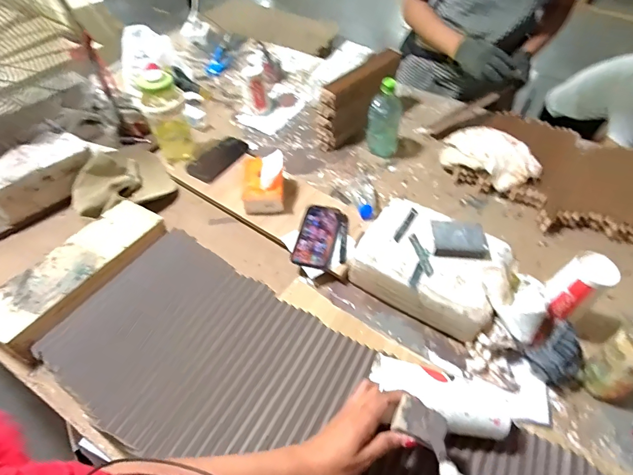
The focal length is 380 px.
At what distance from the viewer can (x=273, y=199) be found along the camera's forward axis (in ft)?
2.83

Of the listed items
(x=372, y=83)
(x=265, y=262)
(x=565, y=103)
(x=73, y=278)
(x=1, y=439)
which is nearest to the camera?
(x=1, y=439)

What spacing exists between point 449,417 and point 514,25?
43.63 inches

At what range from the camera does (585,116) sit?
1.70 m

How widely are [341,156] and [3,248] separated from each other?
0.85 meters

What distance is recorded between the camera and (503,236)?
89.4 centimetres

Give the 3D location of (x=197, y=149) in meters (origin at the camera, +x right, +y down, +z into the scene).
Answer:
(-0.328, -0.244, 1.049)

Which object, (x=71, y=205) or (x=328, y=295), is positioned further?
(x=71, y=205)

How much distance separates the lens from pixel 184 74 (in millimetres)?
1234

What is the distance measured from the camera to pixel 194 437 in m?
0.50

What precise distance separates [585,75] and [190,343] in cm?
208.2

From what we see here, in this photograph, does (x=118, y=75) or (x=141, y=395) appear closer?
(x=141, y=395)

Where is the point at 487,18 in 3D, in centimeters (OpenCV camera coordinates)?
(49.7, -63.5, 110.6)

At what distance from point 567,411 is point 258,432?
528 mm

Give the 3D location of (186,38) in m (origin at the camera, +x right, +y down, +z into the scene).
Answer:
(-0.482, -0.739, 1.416)

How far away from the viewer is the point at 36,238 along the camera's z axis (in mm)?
896

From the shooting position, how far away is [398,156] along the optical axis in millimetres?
1083

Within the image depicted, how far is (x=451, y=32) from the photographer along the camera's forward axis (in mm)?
1071

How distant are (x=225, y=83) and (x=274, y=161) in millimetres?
627

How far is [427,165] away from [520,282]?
48.2cm

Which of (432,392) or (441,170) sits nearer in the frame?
(432,392)

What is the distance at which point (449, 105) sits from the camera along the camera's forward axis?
1239mm

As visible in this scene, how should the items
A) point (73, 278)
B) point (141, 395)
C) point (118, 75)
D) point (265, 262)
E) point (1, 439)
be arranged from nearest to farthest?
point (1, 439) → point (141, 395) → point (73, 278) → point (265, 262) → point (118, 75)
